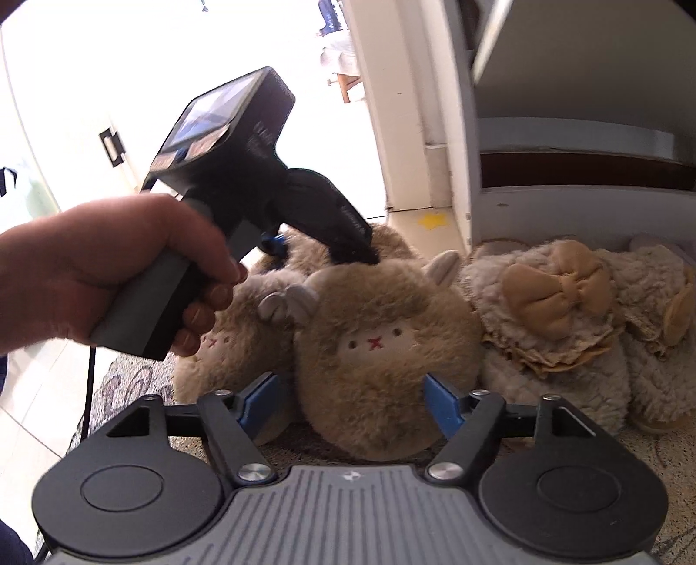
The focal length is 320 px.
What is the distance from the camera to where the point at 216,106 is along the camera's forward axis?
0.158m

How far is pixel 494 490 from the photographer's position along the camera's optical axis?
51 mm

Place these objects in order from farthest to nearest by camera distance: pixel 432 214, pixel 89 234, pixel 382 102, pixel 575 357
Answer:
pixel 432 214, pixel 382 102, pixel 575 357, pixel 89 234

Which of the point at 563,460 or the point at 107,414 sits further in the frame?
the point at 107,414

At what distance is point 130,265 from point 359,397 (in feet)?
0.458

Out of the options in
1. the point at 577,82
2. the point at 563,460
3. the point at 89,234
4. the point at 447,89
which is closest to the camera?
the point at 563,460

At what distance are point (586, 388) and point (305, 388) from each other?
0.178 metres

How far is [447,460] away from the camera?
63mm

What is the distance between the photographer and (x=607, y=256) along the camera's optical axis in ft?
0.609

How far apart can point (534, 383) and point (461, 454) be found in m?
0.137

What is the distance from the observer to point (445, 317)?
198 millimetres

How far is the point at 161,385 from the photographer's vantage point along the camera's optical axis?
31.2 cm

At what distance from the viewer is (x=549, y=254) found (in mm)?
175

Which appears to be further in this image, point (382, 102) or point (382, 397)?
point (382, 102)

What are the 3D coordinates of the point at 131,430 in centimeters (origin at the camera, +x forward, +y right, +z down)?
(7.1, -6.2, 3.6)

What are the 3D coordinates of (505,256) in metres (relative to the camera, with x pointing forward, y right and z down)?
(0.197, 0.102, -0.031)

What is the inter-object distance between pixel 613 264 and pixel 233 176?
0.255 m

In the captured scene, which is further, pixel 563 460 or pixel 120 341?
pixel 120 341

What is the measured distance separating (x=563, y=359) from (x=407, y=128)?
0.366 meters

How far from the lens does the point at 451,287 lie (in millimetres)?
217

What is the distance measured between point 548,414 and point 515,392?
0.106m

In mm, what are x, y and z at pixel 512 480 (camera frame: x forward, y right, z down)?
(52, 32, 35)

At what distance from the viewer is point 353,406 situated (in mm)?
183
